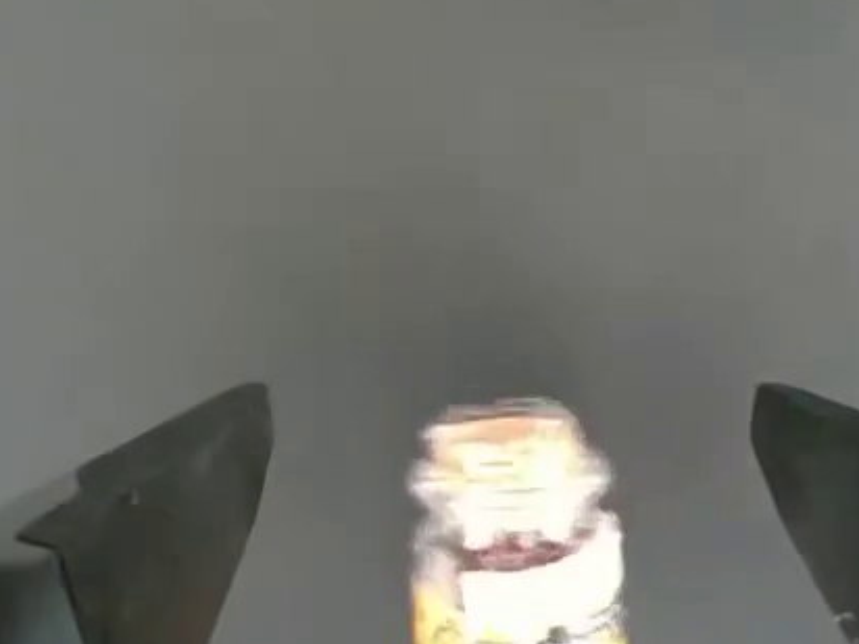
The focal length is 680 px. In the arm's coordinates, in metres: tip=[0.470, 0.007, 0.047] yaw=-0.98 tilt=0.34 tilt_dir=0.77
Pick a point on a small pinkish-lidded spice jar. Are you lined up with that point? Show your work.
Small pinkish-lidded spice jar: at (513, 528)
Going straight down, the gripper lands at: (512, 405)
Offset right in the image ~ 0.000 m
Offset up in the image ~ -0.018 m
Image right, in the arm's axes = (cos(yaw), sin(yaw)) = (cos(-0.98), sin(-0.98)) = (0.557, -0.830)
Image up, in the arm's axes = (-sin(yaw), cos(yaw)) = (0.830, 0.557)
Move = offset right * image right + offset up * image up = 0.000 * (0.557, -0.830) + (-0.018) * (0.830, 0.557) = (-0.015, -0.010) m
Target = tip + move = (0.470, 0.007) + (-0.015, -0.010) = (0.455, -0.003) m
Distance to move = sqrt((-0.015)**2 + (-0.010)**2) = 0.018 m
Lined up (within 0.02 m)? 0.018 < 0.02, so yes
